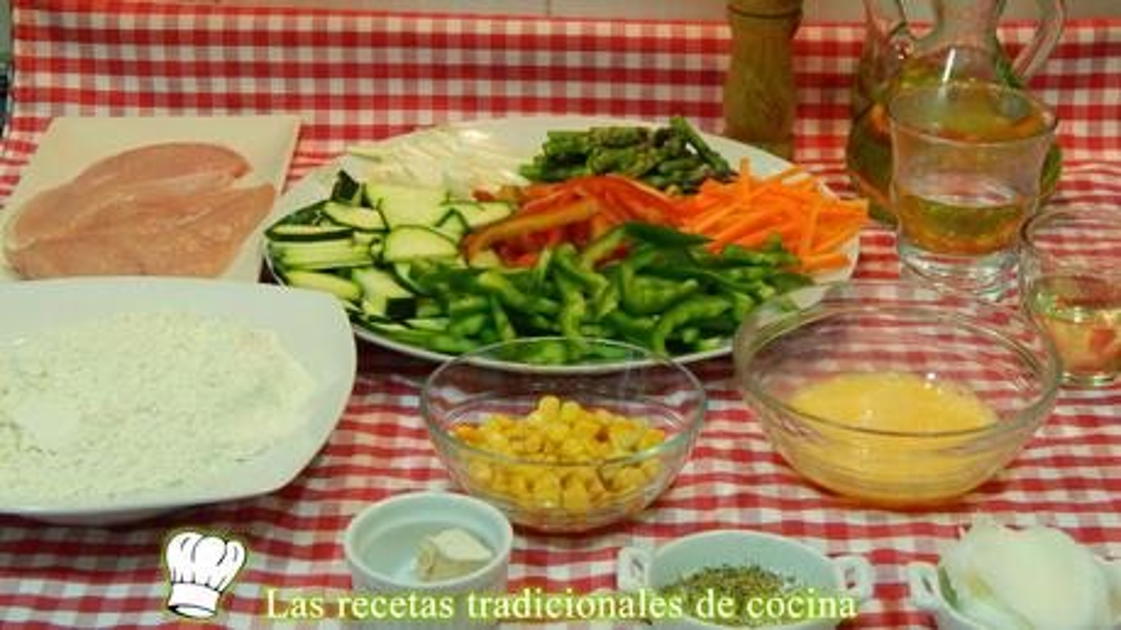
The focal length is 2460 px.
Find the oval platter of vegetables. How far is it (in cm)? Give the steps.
Position in the image: (560, 235)
Opposite edges: (267, 240), (858, 230)
Apparent size = sqrt((858 - 267)**2 + (240 - 230)**2) = 591 px
True size ~ 31.8 cm
Depth = focal length * true size / apparent size = 2460 * 31.8 / 591 = 132.4 cm
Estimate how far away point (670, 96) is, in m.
1.555
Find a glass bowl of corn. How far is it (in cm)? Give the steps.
Position in the image: (562, 428)
Opposite edges: (426, 421), (699, 430)
Apparent size = sqrt((699 - 426)**2 + (430 - 421)**2) = 273 px
True size ~ 12.9 cm
Depth = focal length * true size / apparent size = 2460 * 12.9 / 273 = 116.2 cm
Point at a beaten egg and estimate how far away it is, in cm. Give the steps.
Position in the image: (890, 435)
Opposite edges: (792, 445), (992, 423)
Apparent size = sqrt((992 - 792)**2 + (445 - 423)**2) = 201 px
True size ~ 9.4 cm
Depth = focal length * true size / apparent size = 2460 * 9.4 / 201 = 115.0 cm
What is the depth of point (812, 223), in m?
1.344
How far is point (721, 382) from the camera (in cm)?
125.8
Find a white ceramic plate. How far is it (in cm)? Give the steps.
Position in the image: (531, 147)
Opposite edges: (291, 191), (858, 240)
Apparent size = sqrt((858 - 291)**2 + (240 - 191)**2) = 569 px
True size ~ 34.5 cm
Depth = focal length * true size / apparent size = 2460 * 34.5 / 569 = 149.2 cm
